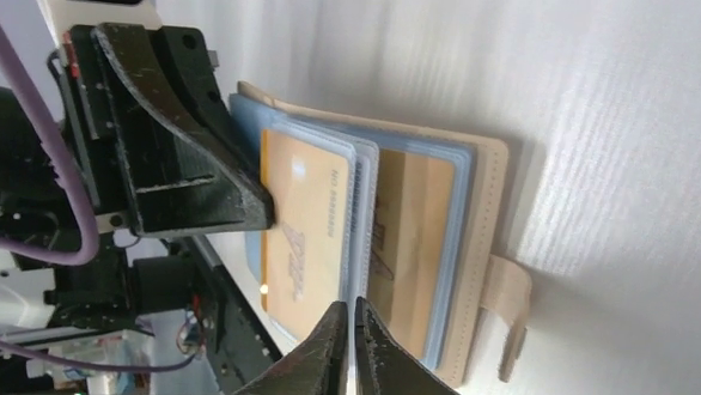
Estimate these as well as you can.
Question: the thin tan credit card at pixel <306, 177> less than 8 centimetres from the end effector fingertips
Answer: Yes

